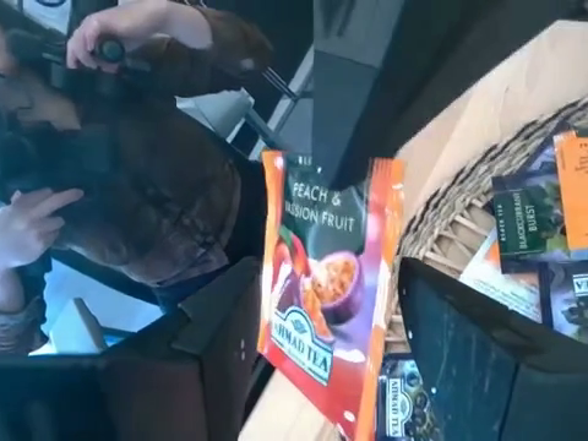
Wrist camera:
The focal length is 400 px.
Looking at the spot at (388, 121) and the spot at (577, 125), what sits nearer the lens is the spot at (388, 121).
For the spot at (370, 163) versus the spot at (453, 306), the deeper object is the spot at (370, 163).
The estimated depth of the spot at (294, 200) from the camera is 0.12 m.
